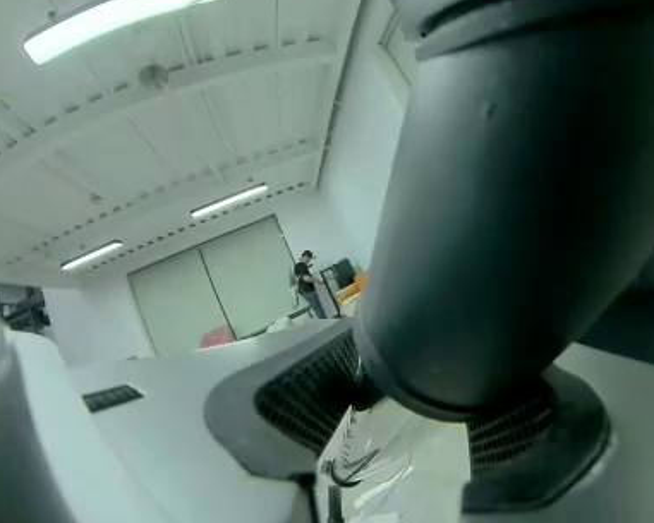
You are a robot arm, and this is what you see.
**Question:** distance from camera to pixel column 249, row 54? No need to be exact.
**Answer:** The camera is 175cm from pixel column 249, row 54.

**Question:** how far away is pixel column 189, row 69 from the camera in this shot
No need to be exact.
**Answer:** Estimated at 170cm.

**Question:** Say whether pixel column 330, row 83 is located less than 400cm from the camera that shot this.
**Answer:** yes

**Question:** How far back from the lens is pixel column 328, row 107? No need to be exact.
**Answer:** About 263cm.

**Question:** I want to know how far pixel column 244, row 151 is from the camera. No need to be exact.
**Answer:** Estimated at 338cm.

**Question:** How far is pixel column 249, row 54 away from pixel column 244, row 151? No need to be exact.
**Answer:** It's about 170cm.

